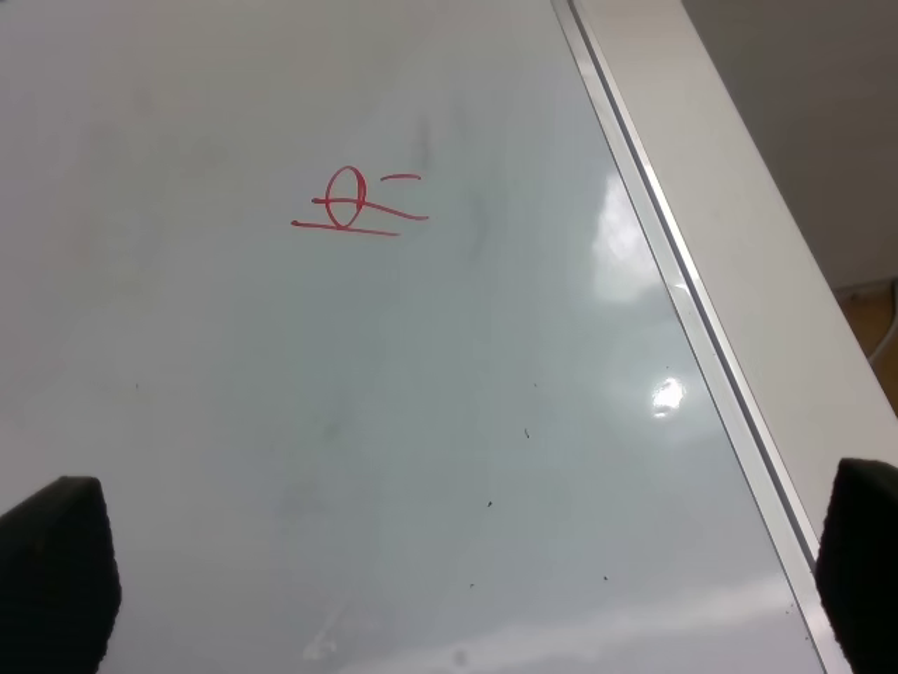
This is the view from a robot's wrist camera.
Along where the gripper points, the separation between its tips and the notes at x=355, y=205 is 0.380 metres.
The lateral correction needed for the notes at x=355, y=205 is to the left.
